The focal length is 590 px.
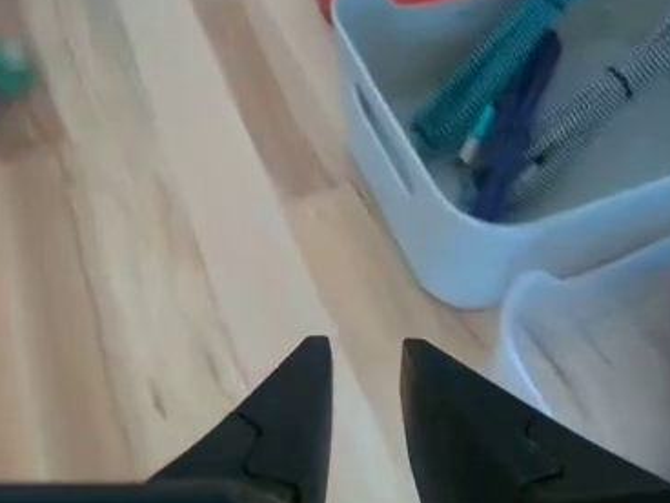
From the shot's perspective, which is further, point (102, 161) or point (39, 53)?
point (39, 53)

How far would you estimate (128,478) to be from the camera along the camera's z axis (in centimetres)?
23.0

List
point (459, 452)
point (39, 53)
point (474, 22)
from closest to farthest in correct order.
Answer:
1. point (459, 452)
2. point (474, 22)
3. point (39, 53)

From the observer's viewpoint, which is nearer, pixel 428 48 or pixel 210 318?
pixel 210 318

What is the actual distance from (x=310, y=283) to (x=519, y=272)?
0.317ft

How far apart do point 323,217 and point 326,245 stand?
0.051ft

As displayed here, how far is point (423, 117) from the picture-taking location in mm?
296

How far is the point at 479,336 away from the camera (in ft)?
0.855

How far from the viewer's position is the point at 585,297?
268 millimetres

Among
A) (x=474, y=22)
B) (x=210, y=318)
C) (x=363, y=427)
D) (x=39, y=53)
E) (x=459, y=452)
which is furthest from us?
(x=39, y=53)

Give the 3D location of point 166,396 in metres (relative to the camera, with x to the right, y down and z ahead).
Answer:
(-0.071, 0.061, 0.247)

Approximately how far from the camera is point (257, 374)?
25.2cm

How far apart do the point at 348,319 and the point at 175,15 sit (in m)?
0.228

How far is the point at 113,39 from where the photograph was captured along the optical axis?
1.168ft

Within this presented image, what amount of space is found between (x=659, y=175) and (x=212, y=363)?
0.233m

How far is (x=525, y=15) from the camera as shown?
28.4 centimetres

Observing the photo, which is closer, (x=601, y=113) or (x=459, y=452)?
(x=459, y=452)

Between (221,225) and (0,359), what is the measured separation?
0.115 m

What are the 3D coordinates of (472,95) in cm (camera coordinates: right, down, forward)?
(6.4, -7.3, 28.5)

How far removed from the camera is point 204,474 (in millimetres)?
60

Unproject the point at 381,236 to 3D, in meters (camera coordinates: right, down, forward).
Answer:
(0.022, -0.007, 0.286)

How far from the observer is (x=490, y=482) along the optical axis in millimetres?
67

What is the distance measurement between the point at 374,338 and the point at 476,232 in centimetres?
8.3
